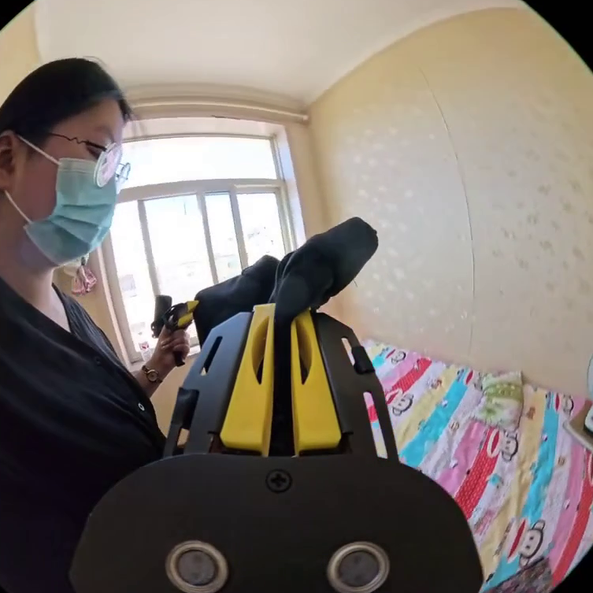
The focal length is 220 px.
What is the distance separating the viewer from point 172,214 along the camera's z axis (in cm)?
175.6

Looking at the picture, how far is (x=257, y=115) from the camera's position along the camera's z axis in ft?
5.887

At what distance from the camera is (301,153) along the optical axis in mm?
2075

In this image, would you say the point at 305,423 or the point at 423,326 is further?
the point at 423,326

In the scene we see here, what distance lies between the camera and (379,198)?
1.674 metres

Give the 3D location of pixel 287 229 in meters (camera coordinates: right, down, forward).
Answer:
(-0.084, -0.714, 2.299)

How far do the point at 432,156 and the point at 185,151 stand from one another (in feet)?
7.124

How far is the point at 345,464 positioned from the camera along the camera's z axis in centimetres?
4.5

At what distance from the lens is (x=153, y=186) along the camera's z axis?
164.7 cm

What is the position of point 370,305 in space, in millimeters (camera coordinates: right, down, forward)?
(702, 83, 2025)

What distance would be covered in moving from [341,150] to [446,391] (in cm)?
214.7

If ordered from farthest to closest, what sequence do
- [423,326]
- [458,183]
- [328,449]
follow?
1. [423,326]
2. [458,183]
3. [328,449]

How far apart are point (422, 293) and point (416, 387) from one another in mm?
700

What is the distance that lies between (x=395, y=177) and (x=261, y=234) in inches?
53.65

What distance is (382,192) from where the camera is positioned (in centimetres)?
164.1

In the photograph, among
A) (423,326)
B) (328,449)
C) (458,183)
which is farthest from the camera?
(423,326)

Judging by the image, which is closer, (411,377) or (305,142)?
(411,377)

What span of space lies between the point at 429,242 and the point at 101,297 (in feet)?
8.256

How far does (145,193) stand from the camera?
1.613 m

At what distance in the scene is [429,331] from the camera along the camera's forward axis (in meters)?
1.563

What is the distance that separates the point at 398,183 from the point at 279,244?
1.307m

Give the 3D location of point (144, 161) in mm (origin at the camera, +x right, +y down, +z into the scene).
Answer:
(-1429, -1352, 1590)
